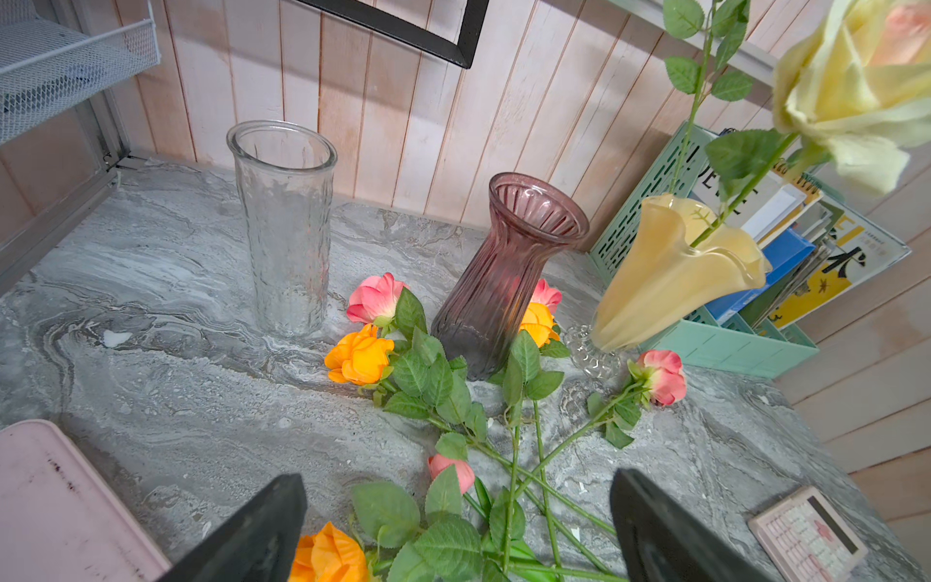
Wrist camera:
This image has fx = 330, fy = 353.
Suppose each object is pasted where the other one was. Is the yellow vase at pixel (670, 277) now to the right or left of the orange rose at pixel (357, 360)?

left

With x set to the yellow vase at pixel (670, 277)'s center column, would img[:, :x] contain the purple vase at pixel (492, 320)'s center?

yes

